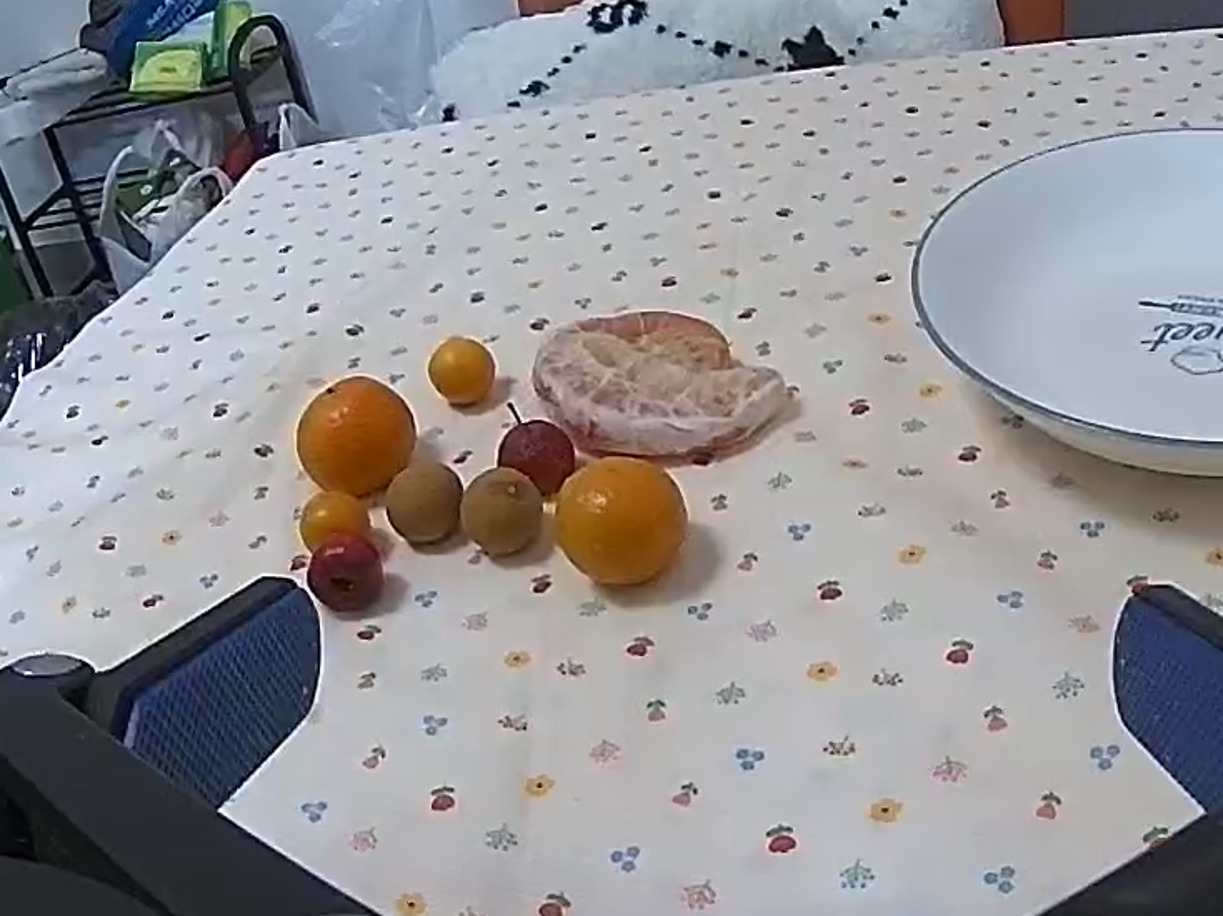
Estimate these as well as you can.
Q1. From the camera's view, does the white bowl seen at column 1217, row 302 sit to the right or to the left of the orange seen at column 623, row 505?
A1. right

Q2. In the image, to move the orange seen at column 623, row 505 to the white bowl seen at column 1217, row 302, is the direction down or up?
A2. up

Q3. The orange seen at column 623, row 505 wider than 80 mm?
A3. no

